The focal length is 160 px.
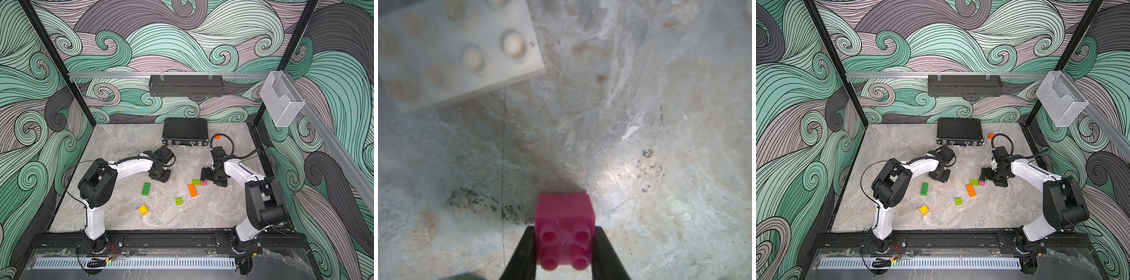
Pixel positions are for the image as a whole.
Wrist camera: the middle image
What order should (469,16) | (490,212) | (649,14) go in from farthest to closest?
(490,212)
(649,14)
(469,16)

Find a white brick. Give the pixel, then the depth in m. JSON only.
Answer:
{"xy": [450, 53], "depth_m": 0.064}

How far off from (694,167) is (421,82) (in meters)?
0.156

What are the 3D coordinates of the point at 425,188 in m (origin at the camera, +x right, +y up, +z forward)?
(-0.090, -0.030, 0.098)

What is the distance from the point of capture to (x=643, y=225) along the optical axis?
113 mm

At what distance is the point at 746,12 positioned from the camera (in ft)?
0.274

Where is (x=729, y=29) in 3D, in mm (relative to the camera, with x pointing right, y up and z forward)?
(86, 54, 85)

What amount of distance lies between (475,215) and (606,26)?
0.134m

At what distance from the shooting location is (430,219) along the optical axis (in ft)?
0.341

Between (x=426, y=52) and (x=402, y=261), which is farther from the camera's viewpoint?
(x=402, y=261)

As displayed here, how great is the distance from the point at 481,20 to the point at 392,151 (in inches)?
3.59

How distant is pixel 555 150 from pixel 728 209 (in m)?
0.130

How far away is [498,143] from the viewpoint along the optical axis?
3.68 inches

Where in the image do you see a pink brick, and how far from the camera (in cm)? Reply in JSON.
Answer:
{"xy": [565, 232], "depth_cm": 8.5}

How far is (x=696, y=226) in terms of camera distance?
11.5 cm

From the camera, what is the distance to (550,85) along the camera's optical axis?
87mm

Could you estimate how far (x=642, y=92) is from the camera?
9.1 cm

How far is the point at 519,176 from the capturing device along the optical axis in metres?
0.099

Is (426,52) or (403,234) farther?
(403,234)
